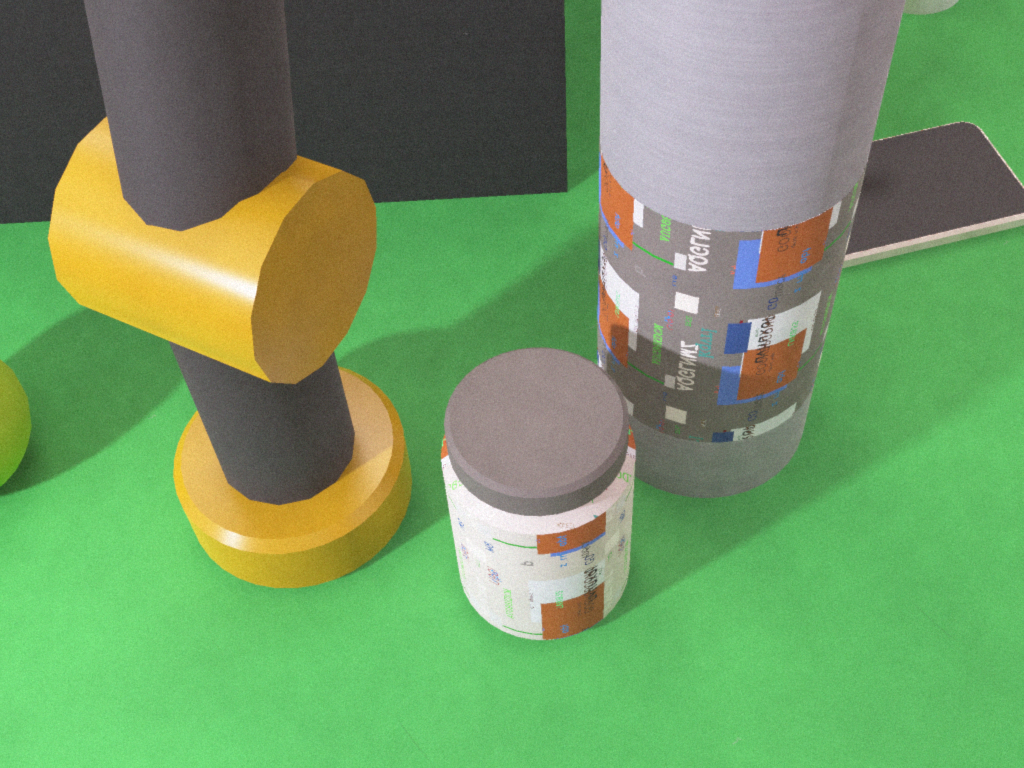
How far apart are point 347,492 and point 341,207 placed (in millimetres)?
133

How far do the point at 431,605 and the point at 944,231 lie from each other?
296 mm

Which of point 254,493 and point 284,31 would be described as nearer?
point 284,31

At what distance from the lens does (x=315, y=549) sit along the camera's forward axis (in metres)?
0.47

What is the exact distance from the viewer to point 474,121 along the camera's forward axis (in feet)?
1.92

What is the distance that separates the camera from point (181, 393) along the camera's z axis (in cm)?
56.0

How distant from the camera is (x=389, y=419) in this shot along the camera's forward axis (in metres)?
0.50

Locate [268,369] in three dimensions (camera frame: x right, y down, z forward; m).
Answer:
(-0.074, -0.004, 0.384)

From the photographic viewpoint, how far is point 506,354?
43.1cm

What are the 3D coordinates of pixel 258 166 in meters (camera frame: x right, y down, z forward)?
(-0.073, -0.063, 0.363)

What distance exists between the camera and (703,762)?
1.471ft

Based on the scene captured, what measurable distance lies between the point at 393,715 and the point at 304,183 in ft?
0.67

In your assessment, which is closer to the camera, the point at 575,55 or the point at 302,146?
the point at 302,146

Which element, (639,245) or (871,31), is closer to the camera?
(871,31)

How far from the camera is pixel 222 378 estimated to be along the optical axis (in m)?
0.42

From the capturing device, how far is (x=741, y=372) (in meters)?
0.45

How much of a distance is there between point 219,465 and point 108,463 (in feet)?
0.24

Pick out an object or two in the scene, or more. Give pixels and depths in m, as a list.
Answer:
- jar (540,491): 0.398 m
